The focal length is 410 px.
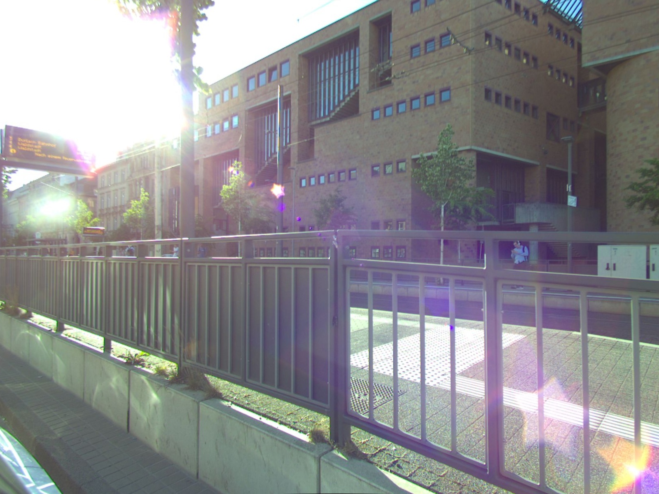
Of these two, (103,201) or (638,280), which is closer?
(638,280)

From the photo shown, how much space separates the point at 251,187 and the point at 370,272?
1197 inches

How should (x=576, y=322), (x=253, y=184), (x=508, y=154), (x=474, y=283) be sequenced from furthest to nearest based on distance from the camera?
(x=253, y=184) > (x=508, y=154) > (x=474, y=283) > (x=576, y=322)

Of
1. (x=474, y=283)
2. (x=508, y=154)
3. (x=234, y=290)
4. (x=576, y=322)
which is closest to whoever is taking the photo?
(x=576, y=322)

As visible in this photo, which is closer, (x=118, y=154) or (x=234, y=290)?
(x=234, y=290)

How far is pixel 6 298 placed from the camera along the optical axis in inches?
256

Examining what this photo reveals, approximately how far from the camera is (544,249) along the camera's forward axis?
32196 mm

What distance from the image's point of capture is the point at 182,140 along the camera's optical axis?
10.4ft

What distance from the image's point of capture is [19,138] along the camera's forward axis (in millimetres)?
8386

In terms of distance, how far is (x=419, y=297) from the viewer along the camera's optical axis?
12649mm

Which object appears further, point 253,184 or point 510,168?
point 253,184

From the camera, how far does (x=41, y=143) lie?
8.60 meters

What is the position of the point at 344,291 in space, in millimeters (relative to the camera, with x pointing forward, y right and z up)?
(14755, 549, -1551)

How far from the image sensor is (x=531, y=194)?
107ft

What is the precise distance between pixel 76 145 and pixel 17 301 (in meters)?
4.35

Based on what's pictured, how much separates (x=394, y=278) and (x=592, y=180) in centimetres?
3056

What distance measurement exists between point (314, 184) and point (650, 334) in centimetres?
3513

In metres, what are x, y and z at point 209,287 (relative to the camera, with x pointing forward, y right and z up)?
(17.72, -5.14, -1.68)

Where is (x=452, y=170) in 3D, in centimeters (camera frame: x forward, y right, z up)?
(1490, 449, 271)

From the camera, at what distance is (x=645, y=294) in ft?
36.3

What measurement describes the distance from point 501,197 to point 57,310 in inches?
1232

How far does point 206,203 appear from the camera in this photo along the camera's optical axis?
50581mm

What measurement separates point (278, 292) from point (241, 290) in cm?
192
